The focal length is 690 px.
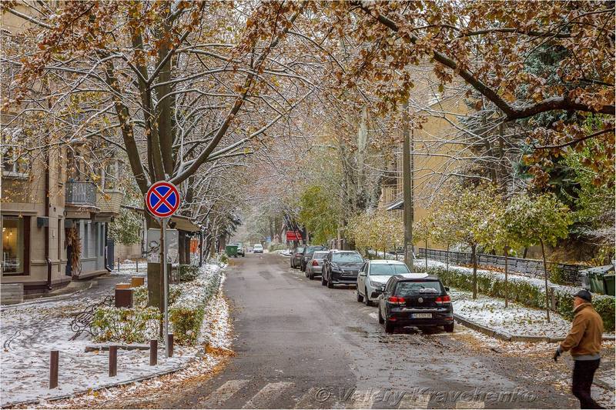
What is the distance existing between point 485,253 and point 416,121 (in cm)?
2268

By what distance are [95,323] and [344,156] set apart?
30.7 m

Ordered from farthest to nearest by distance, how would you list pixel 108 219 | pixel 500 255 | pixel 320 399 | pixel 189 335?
pixel 108 219 > pixel 500 255 > pixel 189 335 > pixel 320 399

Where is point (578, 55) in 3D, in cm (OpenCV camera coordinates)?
(448, -249, 1145)

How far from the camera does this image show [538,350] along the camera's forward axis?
1471cm

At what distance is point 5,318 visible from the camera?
20.5 m

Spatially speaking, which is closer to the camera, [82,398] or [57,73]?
[82,398]

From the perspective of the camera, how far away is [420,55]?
33.1ft

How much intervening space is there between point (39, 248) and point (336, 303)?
498 inches

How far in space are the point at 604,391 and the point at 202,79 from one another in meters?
12.7

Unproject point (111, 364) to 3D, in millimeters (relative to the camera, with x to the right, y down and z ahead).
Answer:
(-3227, 2614, 11336)

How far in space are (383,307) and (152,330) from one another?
6.86 m

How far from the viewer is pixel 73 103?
14828 mm

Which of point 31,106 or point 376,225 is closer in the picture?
point 31,106

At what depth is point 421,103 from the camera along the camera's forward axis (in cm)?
3009

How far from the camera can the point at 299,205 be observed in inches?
2251

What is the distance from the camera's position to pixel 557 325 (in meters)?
17.1

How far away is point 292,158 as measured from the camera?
30750 millimetres

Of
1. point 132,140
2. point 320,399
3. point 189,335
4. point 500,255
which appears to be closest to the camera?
point 320,399

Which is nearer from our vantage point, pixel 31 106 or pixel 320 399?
pixel 320 399

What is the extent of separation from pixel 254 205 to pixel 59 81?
143 feet

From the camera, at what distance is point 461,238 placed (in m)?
23.4

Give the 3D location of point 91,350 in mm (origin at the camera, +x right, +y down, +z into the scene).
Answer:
(-4384, 2943, 13977)
